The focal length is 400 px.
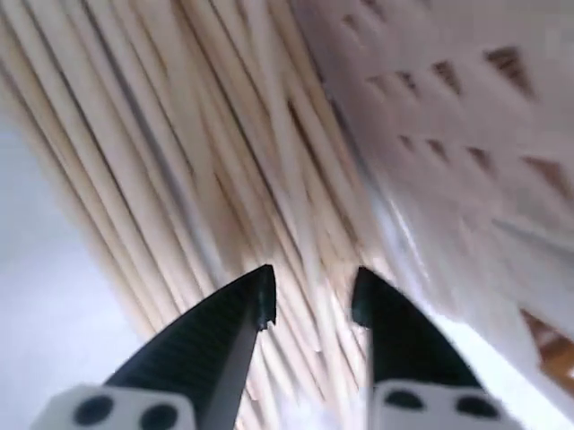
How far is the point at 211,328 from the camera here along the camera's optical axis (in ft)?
0.330

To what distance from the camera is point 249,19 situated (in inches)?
4.66

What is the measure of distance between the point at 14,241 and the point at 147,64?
0.069 m

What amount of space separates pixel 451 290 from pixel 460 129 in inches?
2.97

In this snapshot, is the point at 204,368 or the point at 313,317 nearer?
the point at 204,368

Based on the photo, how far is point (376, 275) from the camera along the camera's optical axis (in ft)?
0.416

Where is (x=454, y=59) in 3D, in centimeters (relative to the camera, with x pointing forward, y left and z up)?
(6.4, -2.5, 2.5)

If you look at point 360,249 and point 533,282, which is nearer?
point 533,282

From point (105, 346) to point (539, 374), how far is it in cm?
13.2

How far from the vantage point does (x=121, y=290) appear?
5.29 inches

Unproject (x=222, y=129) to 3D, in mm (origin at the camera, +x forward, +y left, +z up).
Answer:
(127, 23, 27)

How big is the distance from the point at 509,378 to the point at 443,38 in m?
0.157

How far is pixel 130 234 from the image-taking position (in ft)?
0.426

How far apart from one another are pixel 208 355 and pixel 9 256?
3.21 inches

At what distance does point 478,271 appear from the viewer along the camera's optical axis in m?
0.103

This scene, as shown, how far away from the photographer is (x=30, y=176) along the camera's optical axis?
0.402 feet

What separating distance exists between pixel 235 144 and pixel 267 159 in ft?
0.037

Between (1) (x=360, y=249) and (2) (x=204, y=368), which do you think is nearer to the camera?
(2) (x=204, y=368)

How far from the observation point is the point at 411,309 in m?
0.109

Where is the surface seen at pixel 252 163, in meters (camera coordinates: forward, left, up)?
(0.131, 0.015, 0.017)

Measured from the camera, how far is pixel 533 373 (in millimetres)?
105
